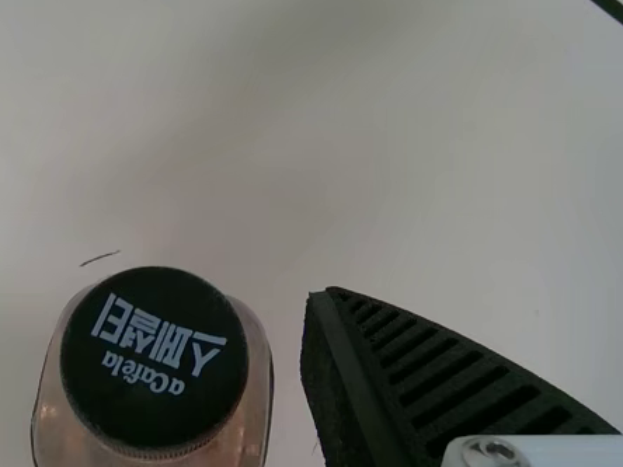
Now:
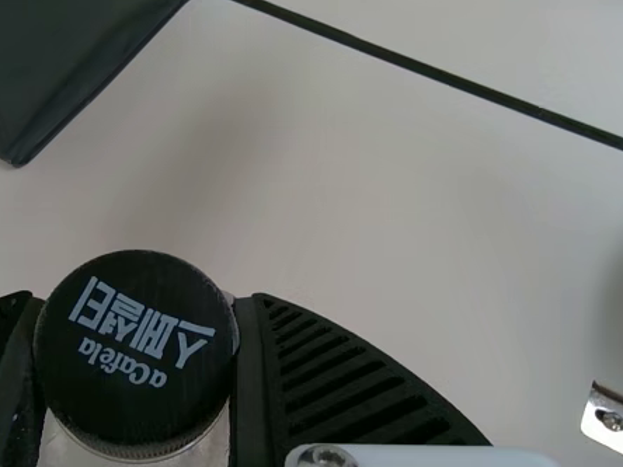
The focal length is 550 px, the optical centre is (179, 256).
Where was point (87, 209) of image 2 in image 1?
[163, 36]
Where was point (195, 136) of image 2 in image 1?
[314, 4]
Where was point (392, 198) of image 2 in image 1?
[511, 150]
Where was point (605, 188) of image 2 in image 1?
out of view
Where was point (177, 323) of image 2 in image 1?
moved
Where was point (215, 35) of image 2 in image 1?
out of view
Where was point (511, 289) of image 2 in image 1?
[608, 303]
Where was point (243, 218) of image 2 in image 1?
[326, 106]
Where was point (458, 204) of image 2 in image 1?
[590, 186]
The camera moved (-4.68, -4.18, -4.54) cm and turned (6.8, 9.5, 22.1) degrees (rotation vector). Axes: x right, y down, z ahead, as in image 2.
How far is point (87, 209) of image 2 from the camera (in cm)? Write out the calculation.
Match in image 1: (163, 36)
Lens distortion: small
Without the rotation = (163, 36) rotated by (-6.8, -9.5, -22.1) degrees = (5, 141)
Parallax in x = 5 - 87 = -82 px
Pixels from centre = 5 - 179 = -174 px
Depth = (focal length * move right - pixels from centre * move ahead) / parallax = (550 * (-4.68) - (-174) * (-4.54)) / (-82) = (-2574 - 789.96) / (-82) = -3363.96 / (-82) = 41.0 cm
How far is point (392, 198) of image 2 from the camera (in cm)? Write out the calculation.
Match in image 1: (511, 150)
Lens distortion: small
Without the rotation = (511, 150) rotated by (-6.8, -9.5, -22.1) degrees = (348, 131)
Parallax in y = 131 - 198 = -67 px
Pixels from centre = 131 - 256 = -125 px
Depth = (focal length * move down - pixels from centre * move ahead) / parallax = (550 * (-4.18) - (-125) * (-4.54)) / (-67) = (-2299 - 567.5) / (-67) = -2866.5 / (-67) = 42.8 cm
